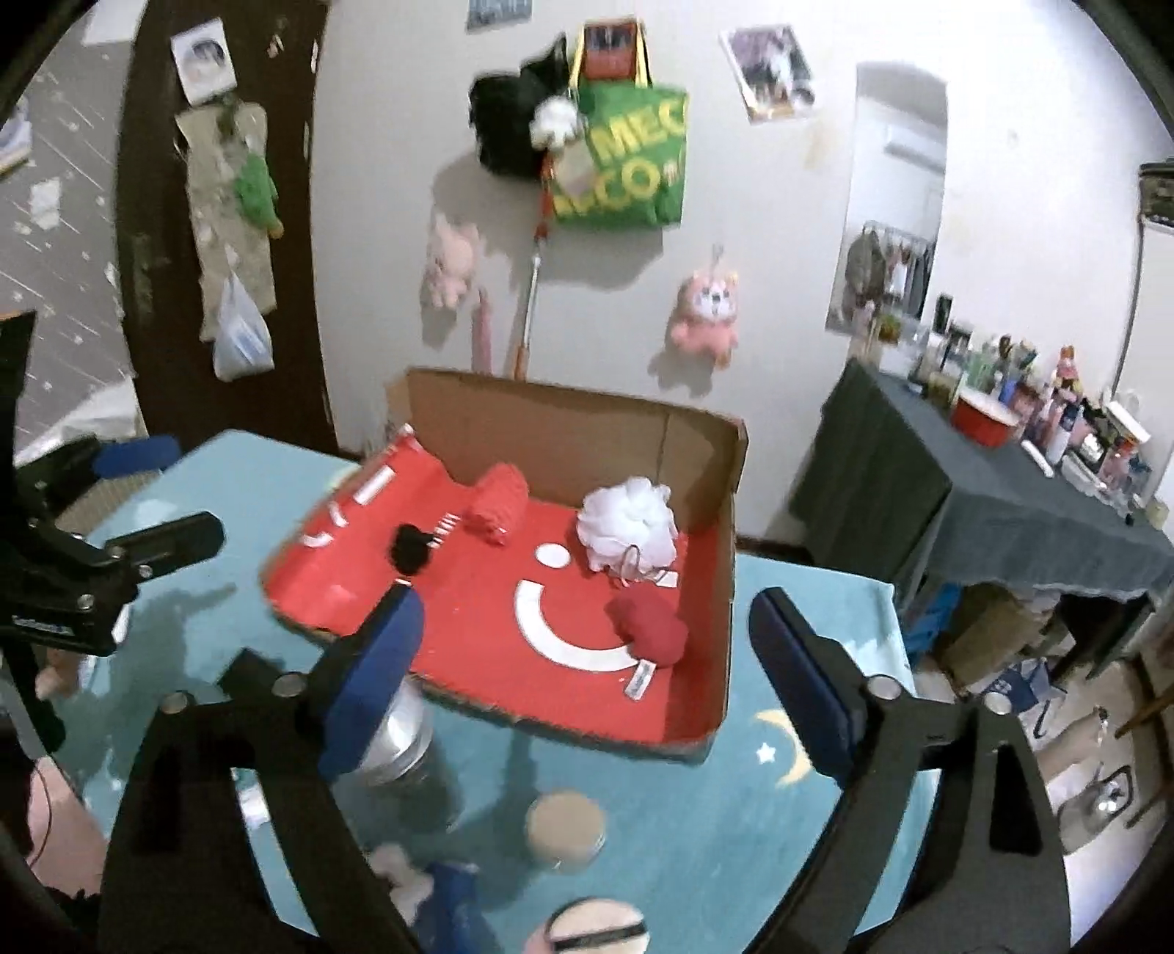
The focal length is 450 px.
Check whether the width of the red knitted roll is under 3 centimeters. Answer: no
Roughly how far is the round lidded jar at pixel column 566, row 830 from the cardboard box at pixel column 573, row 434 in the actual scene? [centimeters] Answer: approx. 35.0 centimeters
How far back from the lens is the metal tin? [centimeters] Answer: approx. 15.3 centimeters
